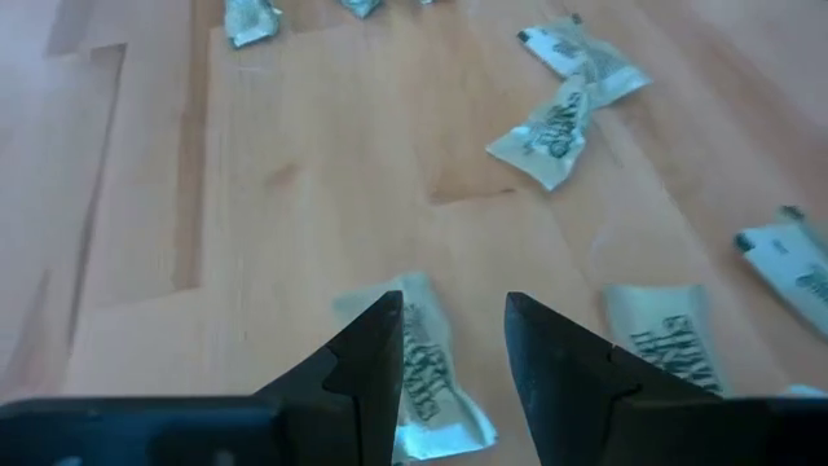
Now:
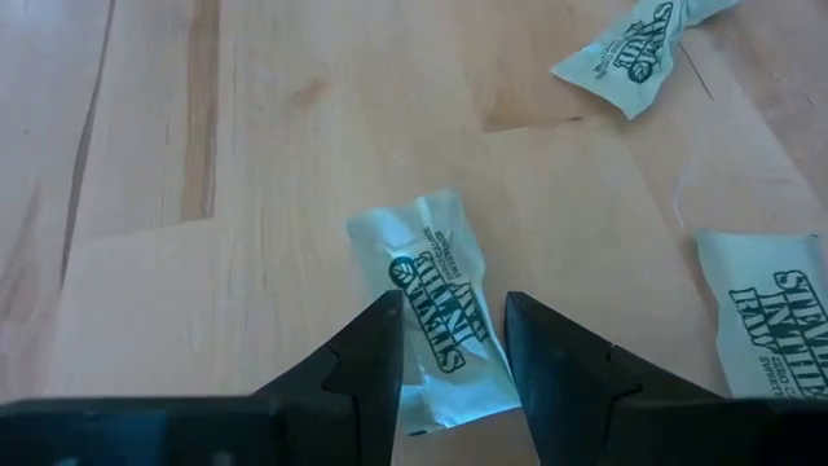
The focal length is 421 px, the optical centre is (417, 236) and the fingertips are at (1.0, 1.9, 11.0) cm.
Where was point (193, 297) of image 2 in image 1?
[184, 357]
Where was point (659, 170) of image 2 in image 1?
[576, 232]
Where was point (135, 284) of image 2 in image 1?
[134, 347]
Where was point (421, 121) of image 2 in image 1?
[377, 197]
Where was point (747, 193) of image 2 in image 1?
[647, 250]
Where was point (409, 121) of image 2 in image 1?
[368, 197]
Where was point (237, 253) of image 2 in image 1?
[222, 317]
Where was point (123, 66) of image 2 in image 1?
[123, 156]
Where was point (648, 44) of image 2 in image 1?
[565, 126]
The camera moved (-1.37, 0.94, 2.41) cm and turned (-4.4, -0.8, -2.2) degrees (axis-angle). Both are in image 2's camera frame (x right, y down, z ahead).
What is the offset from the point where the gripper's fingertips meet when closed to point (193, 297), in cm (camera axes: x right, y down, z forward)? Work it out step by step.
Same point in image 1: (184, 357)
Lens distortion: small, but the point shifts too little to triangulate reliably
Depth ≈ 11.6 cm
Right of the camera = (x − centre x) × depth ÷ focal length = (193 − 417) × 11.6 ÷ 421 = -6.2 cm
Down from the camera = (y − centre y) × depth ÷ focal length = (297 − 236) × 11.6 ÷ 421 = 1.7 cm
From the fingertips = (right, down, depth) − fingertips = (-6.2, 1.7, 11.6) − (1.0, 1.9, 11.0) = (-7.2, -0.2, 0.6) cm
Between the fingers? no
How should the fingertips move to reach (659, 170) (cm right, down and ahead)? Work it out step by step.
Same point in image 1: (576, 232)
Lens distortion: small
Corrected for the turn = (576, 232) rotated by (4.4, 0.8, 2.2) degrees = (584, 206)
Disparity in x = 584 − 659 = -75 px
Pixels from centre = 584 − 417 = 167 px
Depth = (focal length × move right − pixels from centre × move ahead) ÷ disparity = (421 × (-1.37) − 167 × 2.41) ÷ (-75) = (-576.77 − 402.47) ÷ (-75) = -979.24 ÷ (-75) = 13.1 cm
Right of the camera = (x − centre x) × depth ÷ focal length = (659 − 417) × 13.1 ÷ 421 = 7.5 cm
Down from the camera = (y − centre y) × depth ÷ focal length = (170 − 236) × 13.1 ÷ 421 = -2.1 cm
From the fingertips = (right, down, depth) − fingertips = (7.5, -2.1, 13.1) − (1.0, 1.9, 11.0) = (6.5, -4.0, 2.1) cm
Between the fingers? no
